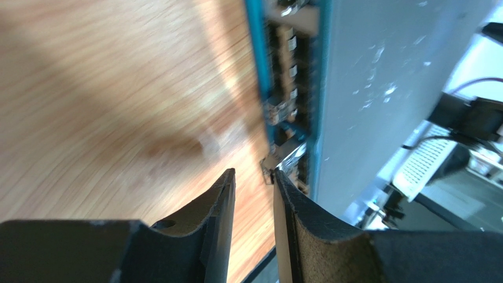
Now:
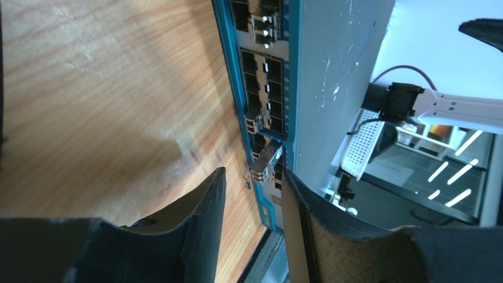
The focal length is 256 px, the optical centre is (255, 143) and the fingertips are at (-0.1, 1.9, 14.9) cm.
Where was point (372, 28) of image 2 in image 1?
[458, 21]
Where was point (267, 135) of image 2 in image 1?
[289, 128]
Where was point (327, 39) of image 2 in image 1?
[380, 18]
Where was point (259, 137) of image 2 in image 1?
[281, 129]
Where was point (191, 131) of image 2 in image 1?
[198, 108]
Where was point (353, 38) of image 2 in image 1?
[425, 28]
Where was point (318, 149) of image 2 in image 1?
[356, 157]
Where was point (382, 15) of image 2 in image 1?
[477, 6]
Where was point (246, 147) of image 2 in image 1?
[269, 138]
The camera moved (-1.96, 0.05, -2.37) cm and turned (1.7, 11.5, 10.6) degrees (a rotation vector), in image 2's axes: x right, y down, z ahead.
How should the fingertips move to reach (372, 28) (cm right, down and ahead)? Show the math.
Same point in image 1: (458, 21)
Lens distortion: small
With the camera's turn undone = (458, 21) rotated by (-1.7, -11.5, -10.6) degrees = (362, 17)
Disparity in y = 17 - 28 = -11 px
Pixels from centre = 17 - 143 = -126 px
Depth = (focal length * move down - pixels from centre * move ahead) / disparity = (256 * 0.05 - (-126) * (-2.37)) / (-11) = (12.8 - 298.62) / (-11) = -285.82 / (-11) = 26.0 cm
Right of the camera: about 12.1 cm
Down from the camera: about -11.8 cm
From the fingertips = (right, down, depth) - fingertips = (12.1, -11.8, 26.0) - (-0.1, 1.9, 14.9) = (12.2, -13.7, 11.1) cm
Would closing now pinch that exact spot? no
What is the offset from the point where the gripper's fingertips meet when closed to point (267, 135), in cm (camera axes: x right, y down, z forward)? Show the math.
Same point in image 1: (289, 128)
Lens distortion: small
With the camera's turn undone = (289, 128) rotated by (-1.7, -11.5, -10.6) degrees = (235, 134)
Disparity in x = 235 - 267 = -32 px
Pixels from centre = 235 - 255 = -20 px
Depth = (focal length * move right - pixels from centre * move ahead) / disparity = (256 * (-1.96) - (-20) * (-2.37)) / (-32) = (-501.76 - 47.4) / (-32) = -549.16 / (-32) = 17.2 cm
Right of the camera = (x - centre x) * depth / focal length = (267 - 255) * 17.2 / 256 = 0.8 cm
Down from the camera = (y - centre y) * depth / focal length = (135 - 143) * 17.2 / 256 = -0.5 cm
From the fingertips = (right, down, depth) - fingertips = (0.8, -0.5, 17.2) - (-0.1, 1.9, 14.9) = (0.9, -2.4, 2.3) cm
Would closing now pinch that exact spot? no
